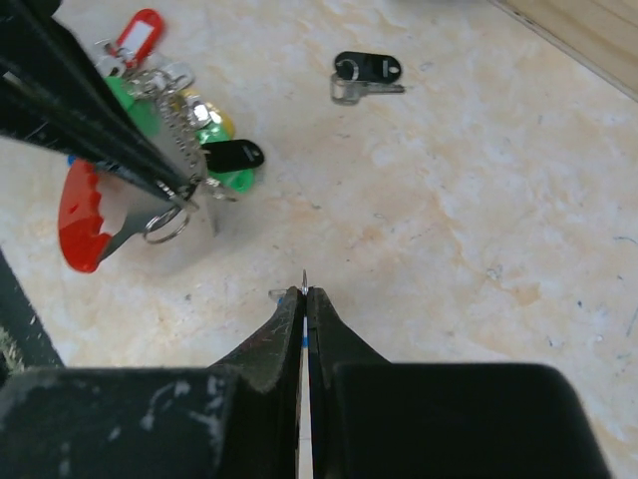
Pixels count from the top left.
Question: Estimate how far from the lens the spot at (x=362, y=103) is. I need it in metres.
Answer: 0.274 m

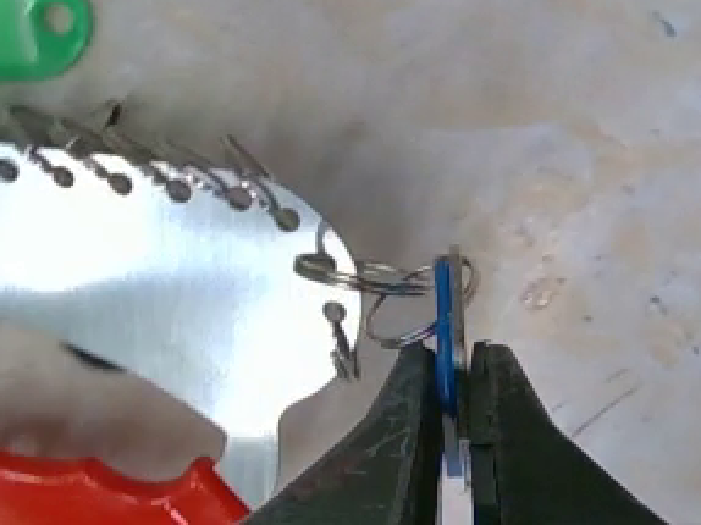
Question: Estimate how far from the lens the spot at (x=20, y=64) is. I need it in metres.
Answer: 0.193 m

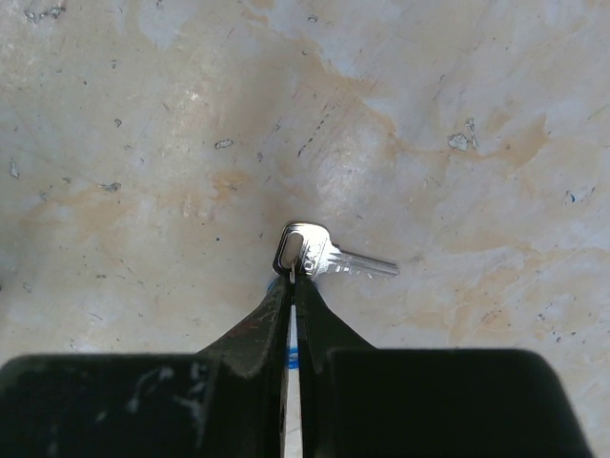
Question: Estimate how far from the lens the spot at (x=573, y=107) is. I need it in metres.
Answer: 0.138 m

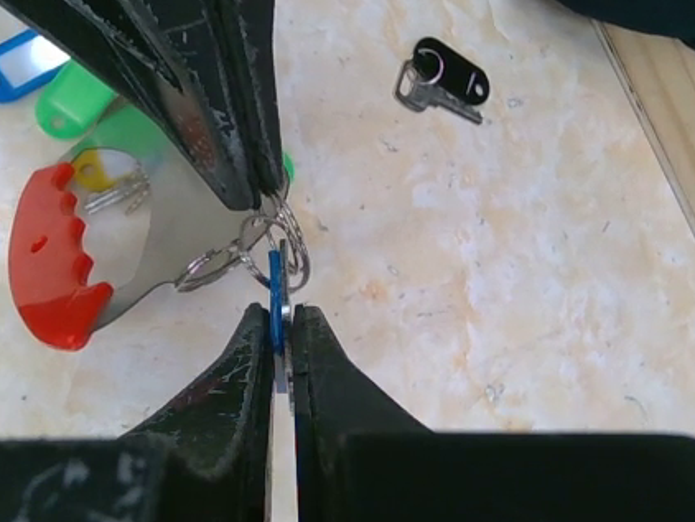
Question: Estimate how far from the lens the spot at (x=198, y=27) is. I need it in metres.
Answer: 0.107 m

